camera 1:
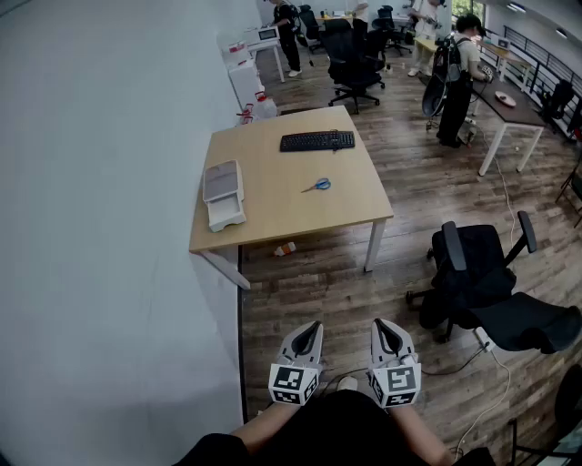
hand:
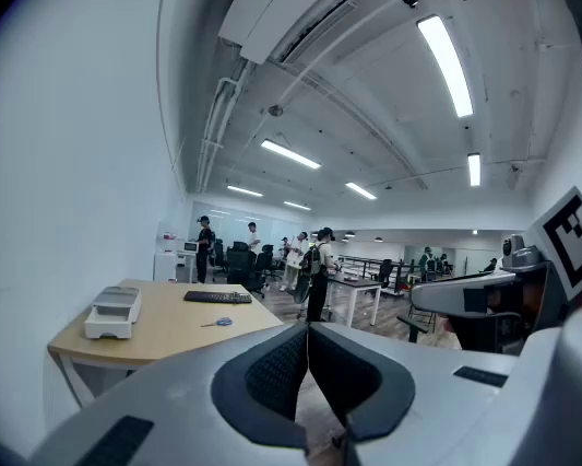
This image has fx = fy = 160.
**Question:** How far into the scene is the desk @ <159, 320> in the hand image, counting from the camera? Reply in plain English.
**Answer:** Estimated at 2.0 feet.

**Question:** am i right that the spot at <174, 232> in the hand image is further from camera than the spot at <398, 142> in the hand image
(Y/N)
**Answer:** N

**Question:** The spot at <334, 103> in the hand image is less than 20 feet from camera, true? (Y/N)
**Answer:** Y

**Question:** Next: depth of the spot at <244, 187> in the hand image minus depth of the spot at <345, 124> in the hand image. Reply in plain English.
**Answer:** 9.4 feet farther.

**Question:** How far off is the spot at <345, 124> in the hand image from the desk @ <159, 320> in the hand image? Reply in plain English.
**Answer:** Close to 11.9 feet.

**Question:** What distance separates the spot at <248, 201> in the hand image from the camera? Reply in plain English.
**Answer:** I'd say 18.8 feet.

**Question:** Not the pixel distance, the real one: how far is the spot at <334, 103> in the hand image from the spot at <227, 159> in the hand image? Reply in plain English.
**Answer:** 12.7 feet

